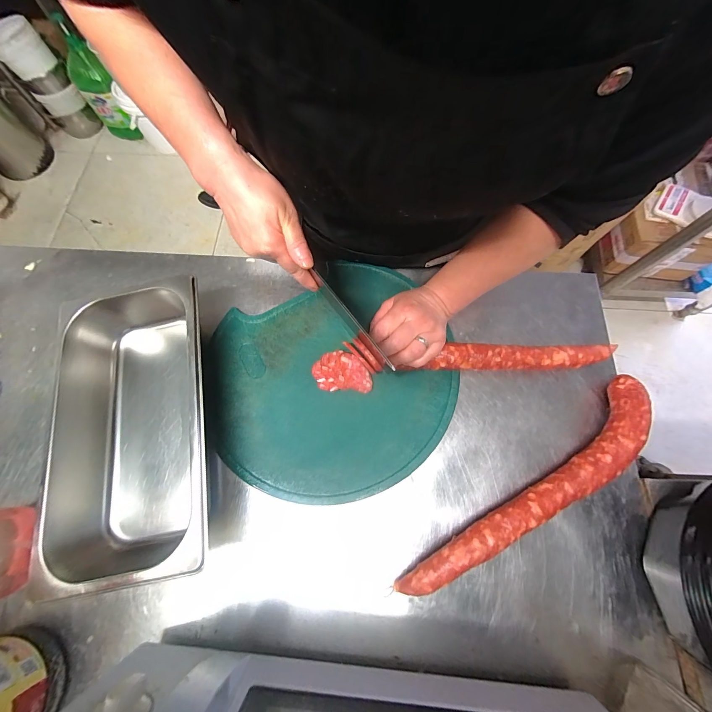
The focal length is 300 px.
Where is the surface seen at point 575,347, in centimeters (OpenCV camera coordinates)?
(27.8, -1.1, 38.4)

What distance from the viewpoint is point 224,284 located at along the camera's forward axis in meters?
0.447

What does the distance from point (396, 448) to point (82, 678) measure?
39.7 centimetres

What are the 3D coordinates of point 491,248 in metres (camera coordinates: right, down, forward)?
(0.152, -0.121, 0.339)

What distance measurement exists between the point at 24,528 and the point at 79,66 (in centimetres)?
203.3

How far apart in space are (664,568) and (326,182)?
1.593 feet

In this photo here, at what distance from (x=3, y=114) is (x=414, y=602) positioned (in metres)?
2.401

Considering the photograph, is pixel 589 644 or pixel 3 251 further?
pixel 3 251

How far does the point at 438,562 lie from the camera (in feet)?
1.023

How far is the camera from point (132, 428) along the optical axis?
1.254 ft

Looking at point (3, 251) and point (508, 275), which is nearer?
point (508, 275)

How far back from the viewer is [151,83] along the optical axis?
255mm

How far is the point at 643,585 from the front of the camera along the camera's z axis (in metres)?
0.321

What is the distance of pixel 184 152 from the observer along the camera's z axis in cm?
27.2

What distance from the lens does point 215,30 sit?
166 mm

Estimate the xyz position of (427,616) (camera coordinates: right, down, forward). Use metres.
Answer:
(0.075, 0.274, 0.319)

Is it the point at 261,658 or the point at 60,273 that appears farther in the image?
the point at 60,273

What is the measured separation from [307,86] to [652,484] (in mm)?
521

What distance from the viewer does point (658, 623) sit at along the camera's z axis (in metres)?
0.310

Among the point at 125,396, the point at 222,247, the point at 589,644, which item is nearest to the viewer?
the point at 589,644

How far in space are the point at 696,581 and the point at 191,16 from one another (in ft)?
1.782

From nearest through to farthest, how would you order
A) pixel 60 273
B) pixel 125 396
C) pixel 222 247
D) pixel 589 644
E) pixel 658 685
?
pixel 658 685
pixel 589 644
pixel 125 396
pixel 60 273
pixel 222 247

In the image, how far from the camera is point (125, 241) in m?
1.407
